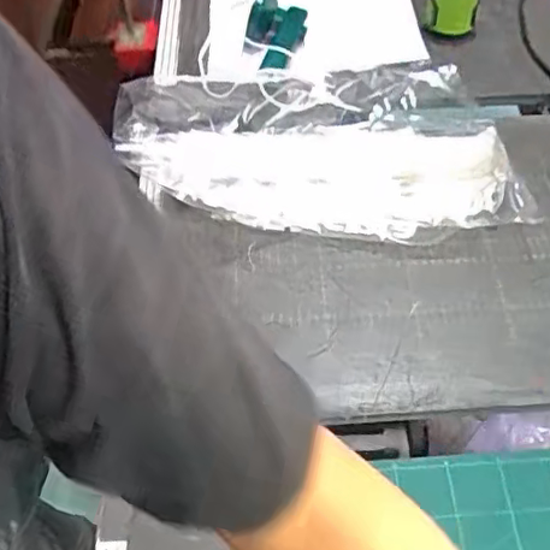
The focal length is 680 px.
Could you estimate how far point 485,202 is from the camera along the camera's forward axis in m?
0.816

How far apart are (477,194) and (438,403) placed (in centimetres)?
27.1

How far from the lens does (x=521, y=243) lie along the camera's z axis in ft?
2.598

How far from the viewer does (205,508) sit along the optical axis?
28.9cm

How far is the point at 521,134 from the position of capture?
0.935m

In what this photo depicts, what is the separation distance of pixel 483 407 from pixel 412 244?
0.220 meters

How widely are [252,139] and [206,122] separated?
0.065m

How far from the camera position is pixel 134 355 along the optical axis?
0.238 meters

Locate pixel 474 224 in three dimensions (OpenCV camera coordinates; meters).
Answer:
(0.235, -0.058, 0.802)

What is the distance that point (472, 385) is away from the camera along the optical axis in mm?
694

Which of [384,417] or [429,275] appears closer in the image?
[384,417]

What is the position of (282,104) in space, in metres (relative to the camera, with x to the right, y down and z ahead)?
(0.012, -0.238, 0.995)

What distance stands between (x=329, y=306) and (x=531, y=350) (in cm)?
22.7

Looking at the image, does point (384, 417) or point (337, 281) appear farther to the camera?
point (337, 281)

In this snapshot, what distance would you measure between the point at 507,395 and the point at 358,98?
1.618 ft

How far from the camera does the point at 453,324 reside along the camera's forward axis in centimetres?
75.1

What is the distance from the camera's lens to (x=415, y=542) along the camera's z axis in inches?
12.47

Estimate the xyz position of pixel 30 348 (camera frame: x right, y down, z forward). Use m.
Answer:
(-0.077, 0.024, 0.217)

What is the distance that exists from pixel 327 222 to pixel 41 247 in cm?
65.7

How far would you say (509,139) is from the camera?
940mm
